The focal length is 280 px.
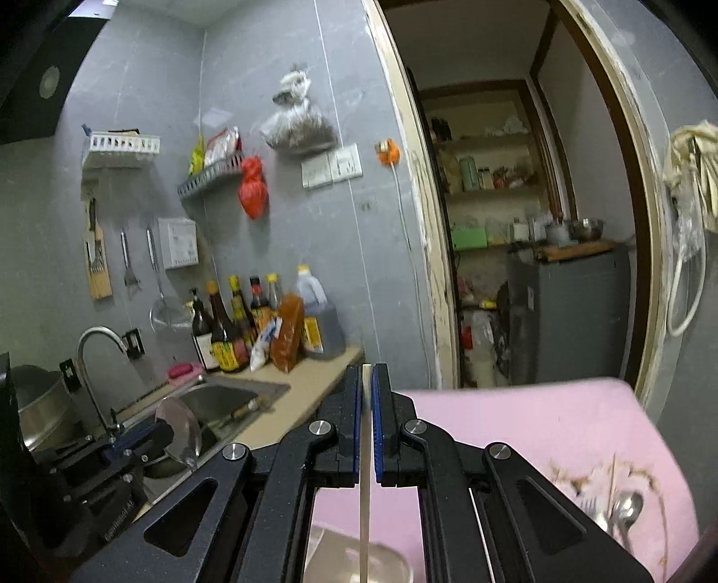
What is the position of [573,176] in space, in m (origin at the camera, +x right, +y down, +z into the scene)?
(1.295, -0.765, 1.172)

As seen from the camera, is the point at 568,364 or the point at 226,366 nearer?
the point at 226,366

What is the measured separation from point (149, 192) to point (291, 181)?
0.495 meters

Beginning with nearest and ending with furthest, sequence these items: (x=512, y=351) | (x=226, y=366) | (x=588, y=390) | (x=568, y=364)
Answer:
(x=588, y=390)
(x=226, y=366)
(x=568, y=364)
(x=512, y=351)

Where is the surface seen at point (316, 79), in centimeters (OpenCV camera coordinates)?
(-13.4, -66.5, 61.5)

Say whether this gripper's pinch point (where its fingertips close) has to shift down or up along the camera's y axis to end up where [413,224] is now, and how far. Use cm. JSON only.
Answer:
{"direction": "up", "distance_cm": 23.1}

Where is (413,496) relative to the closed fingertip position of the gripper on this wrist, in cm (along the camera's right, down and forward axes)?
(6.2, 19.9, 14.1)

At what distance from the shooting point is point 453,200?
1823mm

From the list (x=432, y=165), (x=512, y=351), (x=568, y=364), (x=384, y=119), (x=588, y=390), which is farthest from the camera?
(x=512, y=351)

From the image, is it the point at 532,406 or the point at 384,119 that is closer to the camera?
the point at 532,406

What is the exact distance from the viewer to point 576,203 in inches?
48.82

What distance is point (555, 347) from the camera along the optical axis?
0.914 metres

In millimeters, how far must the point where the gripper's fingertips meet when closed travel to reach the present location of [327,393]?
485

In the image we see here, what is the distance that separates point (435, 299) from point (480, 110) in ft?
5.950

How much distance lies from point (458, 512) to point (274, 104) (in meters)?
0.977

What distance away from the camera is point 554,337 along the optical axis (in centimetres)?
90.5

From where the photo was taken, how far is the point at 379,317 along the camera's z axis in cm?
74.8

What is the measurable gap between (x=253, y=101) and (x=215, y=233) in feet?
1.635

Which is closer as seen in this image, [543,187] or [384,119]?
[384,119]

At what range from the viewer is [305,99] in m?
0.582

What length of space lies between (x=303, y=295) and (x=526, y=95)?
2.026 metres

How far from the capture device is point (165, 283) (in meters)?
0.721

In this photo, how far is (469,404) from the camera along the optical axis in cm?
39.3

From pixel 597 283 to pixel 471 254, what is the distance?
1103mm

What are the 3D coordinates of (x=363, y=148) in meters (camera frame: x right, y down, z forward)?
(0.007, -0.401, 0.638)

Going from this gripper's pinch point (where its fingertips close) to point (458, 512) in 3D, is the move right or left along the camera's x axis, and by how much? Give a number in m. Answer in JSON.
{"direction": "right", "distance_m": 0.020}

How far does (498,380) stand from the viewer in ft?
5.240
